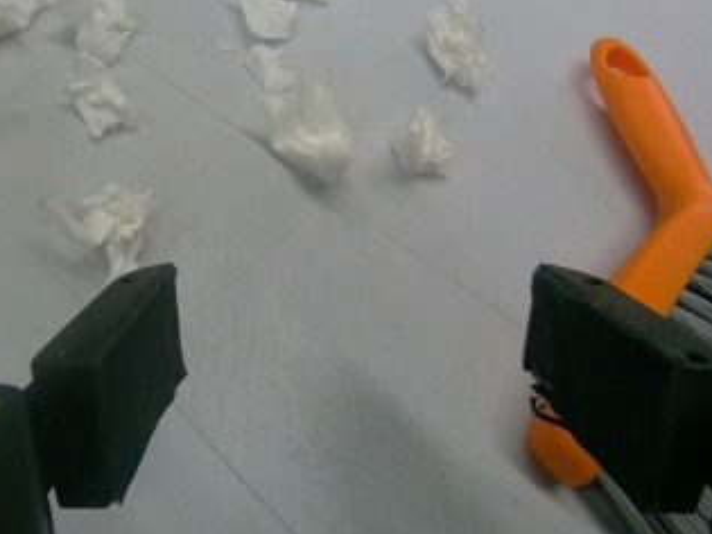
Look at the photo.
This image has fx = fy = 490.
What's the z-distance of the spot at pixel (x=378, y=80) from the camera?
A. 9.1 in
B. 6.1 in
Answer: A
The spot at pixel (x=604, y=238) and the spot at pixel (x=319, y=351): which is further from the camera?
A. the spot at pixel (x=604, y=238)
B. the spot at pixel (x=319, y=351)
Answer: A
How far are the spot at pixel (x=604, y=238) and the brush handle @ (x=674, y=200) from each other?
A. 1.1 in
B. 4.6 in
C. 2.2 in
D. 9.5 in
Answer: A
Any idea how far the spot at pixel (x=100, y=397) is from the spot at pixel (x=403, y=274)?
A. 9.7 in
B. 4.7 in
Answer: B
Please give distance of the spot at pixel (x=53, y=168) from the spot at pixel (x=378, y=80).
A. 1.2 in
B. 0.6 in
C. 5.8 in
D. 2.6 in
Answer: C
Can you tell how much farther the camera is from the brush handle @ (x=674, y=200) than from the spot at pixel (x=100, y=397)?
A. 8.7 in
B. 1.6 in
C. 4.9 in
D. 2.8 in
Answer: C
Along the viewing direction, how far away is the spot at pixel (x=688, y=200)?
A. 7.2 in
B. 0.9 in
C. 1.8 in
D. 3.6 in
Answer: A
